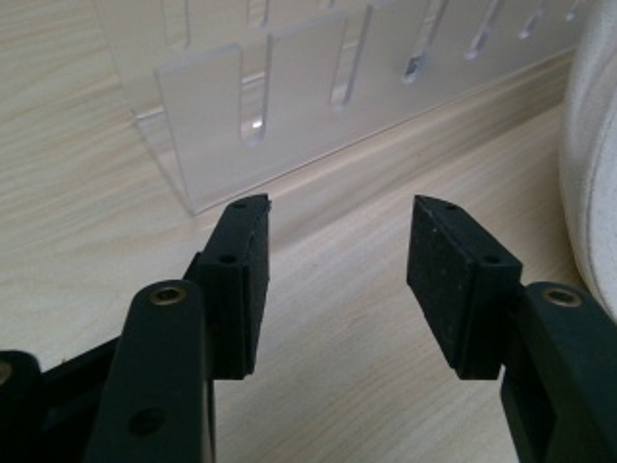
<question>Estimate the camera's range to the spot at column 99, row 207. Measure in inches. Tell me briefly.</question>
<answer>In camera coordinates, the spot at column 99, row 207 has a depth of 6.6 in.</answer>
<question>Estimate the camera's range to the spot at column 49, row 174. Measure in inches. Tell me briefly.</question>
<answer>In camera coordinates, the spot at column 49, row 174 has a depth of 6.9 in.</answer>
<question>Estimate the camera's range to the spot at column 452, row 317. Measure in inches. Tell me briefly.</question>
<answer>In camera coordinates, the spot at column 452, row 317 has a depth of 3.4 in.</answer>
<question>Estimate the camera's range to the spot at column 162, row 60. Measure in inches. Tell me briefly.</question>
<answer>In camera coordinates, the spot at column 162, row 60 has a depth of 7.1 in.</answer>
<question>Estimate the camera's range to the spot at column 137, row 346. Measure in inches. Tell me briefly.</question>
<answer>In camera coordinates, the spot at column 137, row 346 has a depth of 2.4 in.</answer>
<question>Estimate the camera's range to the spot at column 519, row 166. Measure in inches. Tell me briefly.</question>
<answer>In camera coordinates, the spot at column 519, row 166 has a depth of 7.8 in.</answer>
